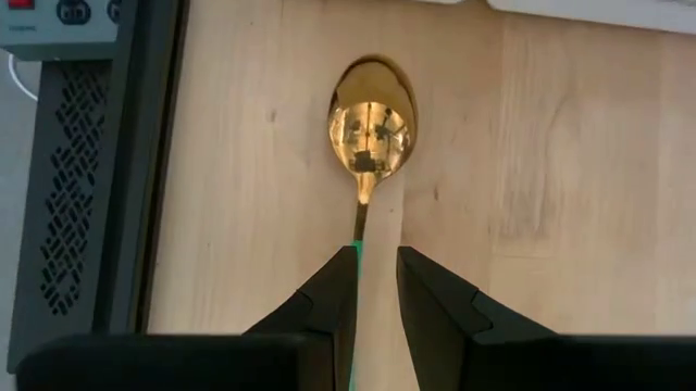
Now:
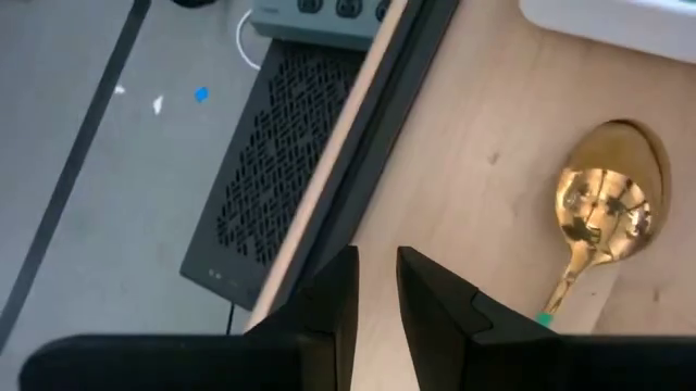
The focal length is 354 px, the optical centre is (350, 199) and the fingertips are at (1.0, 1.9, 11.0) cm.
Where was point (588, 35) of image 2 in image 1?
out of view
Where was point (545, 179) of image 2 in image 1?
[322, 123]
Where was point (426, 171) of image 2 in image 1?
[212, 146]
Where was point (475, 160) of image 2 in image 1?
[255, 123]
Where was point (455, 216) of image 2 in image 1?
[253, 181]
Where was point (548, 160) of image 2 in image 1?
[319, 105]
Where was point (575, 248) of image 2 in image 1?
[364, 179]
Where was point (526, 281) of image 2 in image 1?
[335, 219]
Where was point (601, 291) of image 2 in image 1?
[397, 206]
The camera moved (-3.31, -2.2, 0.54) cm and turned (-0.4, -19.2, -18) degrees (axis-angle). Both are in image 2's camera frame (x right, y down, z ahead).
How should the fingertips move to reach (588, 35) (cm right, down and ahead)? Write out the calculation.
In image 1: out of view, so can't triangulate
Depth by eye ≈ 14.1 cm
Right of the camera = (x - centre x) * depth / focal length = (588 - 350) * 14.1 / 354 = 9.5 cm
Down from the camera = (y - centre y) * depth / focal length = (35 - 199) * 14.1 / 354 = -6.5 cm
From the fingertips = (right, down, depth) - fingertips = (9.5, -6.5, 14.1) - (1.0, 1.9, 11.0) = (8.5, -8.4, 3.1) cm
Between the fingers? no
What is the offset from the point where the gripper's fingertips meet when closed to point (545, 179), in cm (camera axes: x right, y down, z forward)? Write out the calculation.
In image 1: (322, 123)
Lens distortion: small
Without the rotation = (322, 123) rotated by (0.4, 19.2, 18) degrees = (468, 131)
Parallax in x = 468 - 545 = -77 px
Pixels from centre = 468 - 350 = 118 px
Depth = (focal length * move right - pixels from centre * move ahead) / parallax = (354 * (-3.31) - 118 * 0.54) / (-77) = (-1171.74 - 63.72) / (-77) = -1235.46 / (-77) = 16.0 cm
Right of the camera = (x - centre x) * depth / focal length = (545 - 350) * 16.0 / 354 = 8.8 cm
Down from the camera = (y - centre y) * depth / focal length = (179 - 199) * 16.0 / 354 = -0.9 cm
From the fingertips = (right, down, depth) - fingertips = (8.8, -0.9, 16.0) - (1.0, 1.9, 11.0) = (7.8, -2.8, 5.0) cm
Between the fingers? no
